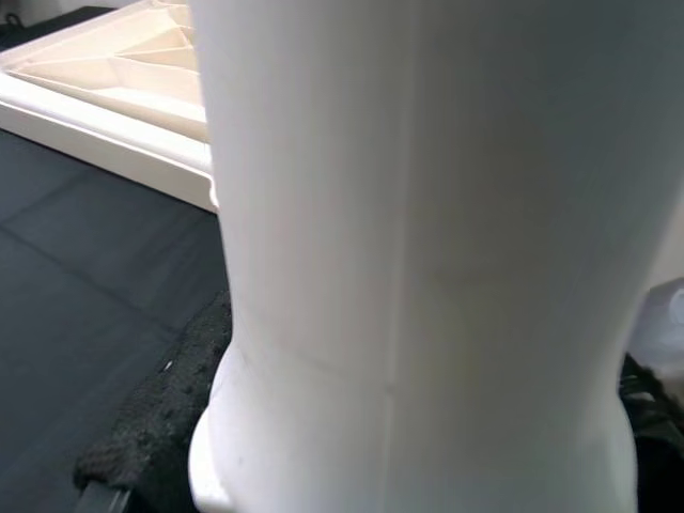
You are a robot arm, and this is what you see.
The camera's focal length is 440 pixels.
1. Give me the range from the camera to point (40, 164).
A. 0.19 m
B. 0.38 m
B
2. depth check: the leg located at (428, 258) vs point (68, 265), which is farther
A. the leg located at (428, 258)
B. point (68, 265)
B
3. What's the distance from my viewpoint to point (56, 353)?
A. 0.37 m
B. 0.61 m
C. 0.23 m
C
4. camera to point (171, 420) distance pls
A. 0.11 m
B. 0.02 m
C. 0.03 m
D. 0.06 m
D
5. Estimate depth: point (549, 173). Measure in metres.
0.05 m
6. From the camera's point of view, is point (631, 185) more than 0.02 m away?
A. Yes
B. No
A
7. How long would a straight line from point (262, 333) to the leg located at (428, 258) be? Measure in metres.
0.03 m
8. Report the depth value at point (262, 333).
A. 0.17 m
B. 0.06 m
C. 0.10 m
D. 0.04 m
B
